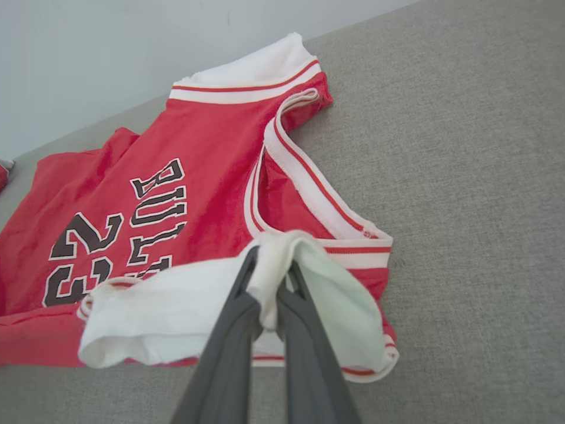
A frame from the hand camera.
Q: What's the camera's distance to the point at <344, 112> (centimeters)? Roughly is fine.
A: That's 24 cm.
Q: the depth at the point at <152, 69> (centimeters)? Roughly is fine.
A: The point at <152, 69> sits about 58 cm away.
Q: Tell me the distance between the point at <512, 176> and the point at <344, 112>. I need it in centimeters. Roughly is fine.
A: About 13 cm, straight-line.
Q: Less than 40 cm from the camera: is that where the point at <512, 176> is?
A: Yes.
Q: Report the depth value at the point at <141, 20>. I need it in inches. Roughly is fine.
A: Looks like 20 in.
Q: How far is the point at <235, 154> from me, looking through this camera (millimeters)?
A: The depth is 228 mm.
